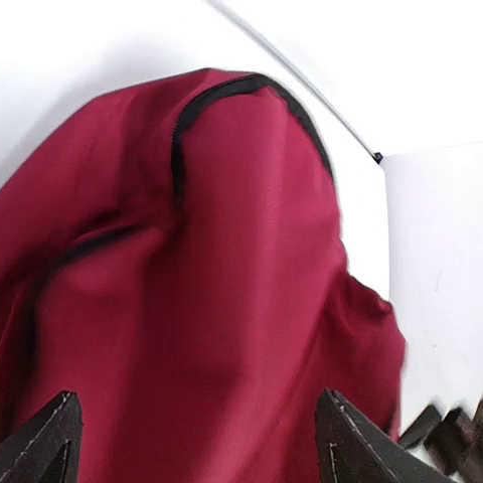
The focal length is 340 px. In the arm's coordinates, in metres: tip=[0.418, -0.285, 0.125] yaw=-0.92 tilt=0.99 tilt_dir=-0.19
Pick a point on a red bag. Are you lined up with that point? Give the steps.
Red bag: at (83, 256)
Spot straight below the gripper: (46, 349)
Offset right in the picture ≈ 0.004 m
Offset up in the picture ≈ 0.051 m
Picture right, in the arm's axes = (cos(yaw), sin(yaw)) = (cos(-0.92), sin(-0.92)) = (0.606, -0.796)
Picture up, in the arm's axes = (-sin(yaw), cos(yaw)) = (0.796, 0.606)
Move = offset right * picture right + offset up * picture up = 0.004 * (0.606, -0.796) + 0.051 * (0.796, 0.606) = (0.043, 0.028) m
Goal = tip + move = (0.418, -0.285) + (0.043, 0.028) = (0.461, -0.257) m
Distance to move = sqrt(0.043^2 + 0.028^2) = 0.051 m
Lined up (within 0.02 m)? 0.051 >= 0.02, so no
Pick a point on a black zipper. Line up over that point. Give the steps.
Black zipper: at (253, 83)
Spot straight below the gripper: (46, 349)
Offset right in the picture ≈ 0.058 m
Offset up in the picture ≈ 0.143 m
Picture right, in the arm's axes = (cos(yaw), sin(yaw)) = (cos(-0.92), sin(-0.92)) = (0.606, -0.796)
Picture up, in the arm's axes = (-sin(yaw), cos(yaw)) = (0.796, 0.606)
Move = offset right * picture right + offset up * picture up = 0.058 * (0.606, -0.796) + 0.143 * (0.796, 0.606) = (0.149, 0.040) m
Goal = tip + move = (0.418, -0.285) + (0.149, 0.040) = (0.567, -0.245) m
Distance to move = sqrt(0.149^2 + 0.040^2) = 0.154 m
Lined up already (within 0.02 m)? 0.154 >= 0.02, so no
